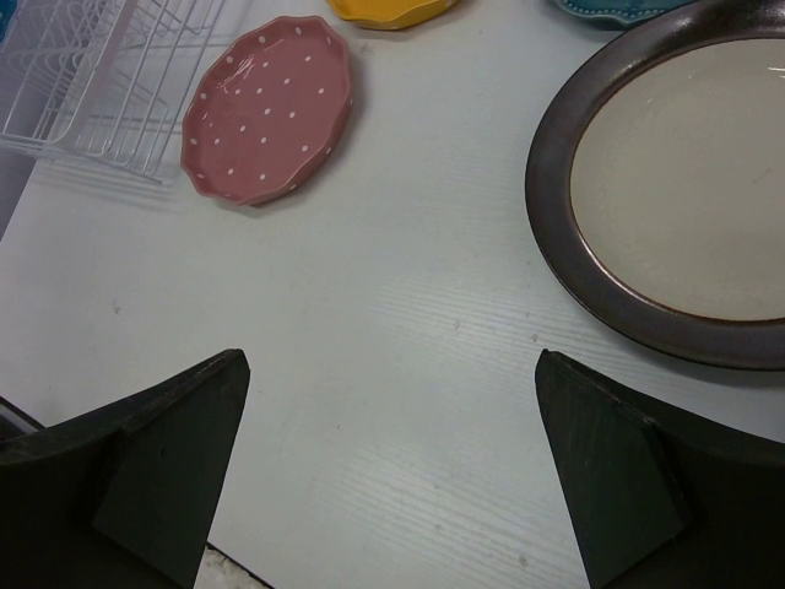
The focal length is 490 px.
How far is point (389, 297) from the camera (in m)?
0.360
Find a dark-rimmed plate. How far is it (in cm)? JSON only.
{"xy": [734, 344], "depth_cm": 24.0}
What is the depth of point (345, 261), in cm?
38.6
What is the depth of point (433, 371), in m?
0.331
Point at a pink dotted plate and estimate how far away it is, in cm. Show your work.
Location: (265, 119)
Opposite edges: (195, 187), (343, 39)
Size in the image = √((343 − 195)² + (187 − 39)²) = 209 px
Physical size ≈ 19.1 cm
Distance = focal length × physical size / size in the image = 490 × 19.1 / 209 = 44.8 cm
